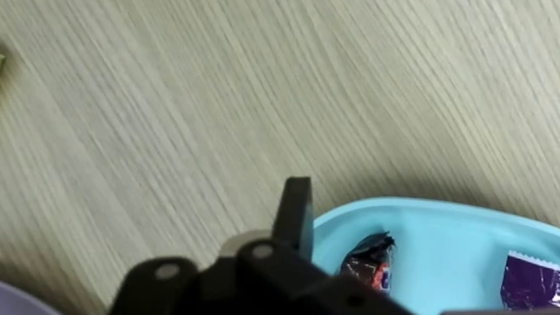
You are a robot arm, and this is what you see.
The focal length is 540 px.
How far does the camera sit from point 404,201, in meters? That's 0.261 meters.
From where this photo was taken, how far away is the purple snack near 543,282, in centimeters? Estimated at 26.0 centimeters.
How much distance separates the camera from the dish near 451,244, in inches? Somewhere near 11.0 inches.
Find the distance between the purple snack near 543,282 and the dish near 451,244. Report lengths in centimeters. Looks like 4.9 centimeters.
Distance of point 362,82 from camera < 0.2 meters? no
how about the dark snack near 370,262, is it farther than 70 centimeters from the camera no
